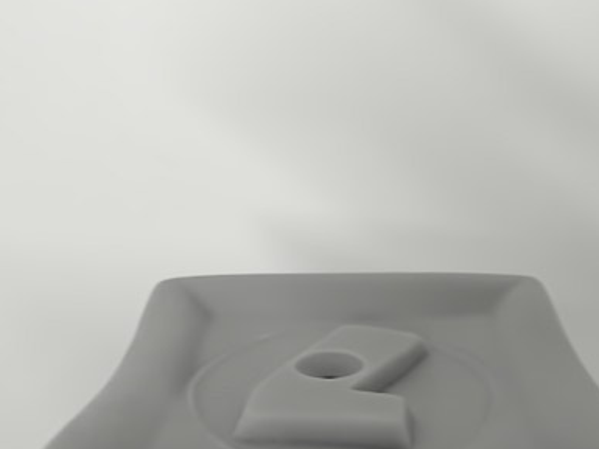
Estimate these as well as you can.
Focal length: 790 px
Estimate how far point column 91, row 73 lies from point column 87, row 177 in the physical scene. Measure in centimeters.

2.1

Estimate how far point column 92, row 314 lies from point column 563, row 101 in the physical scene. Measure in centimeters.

11.0

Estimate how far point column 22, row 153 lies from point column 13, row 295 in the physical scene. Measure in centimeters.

3.2

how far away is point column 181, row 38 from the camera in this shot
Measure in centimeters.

16.0

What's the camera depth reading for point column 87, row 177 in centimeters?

16.8

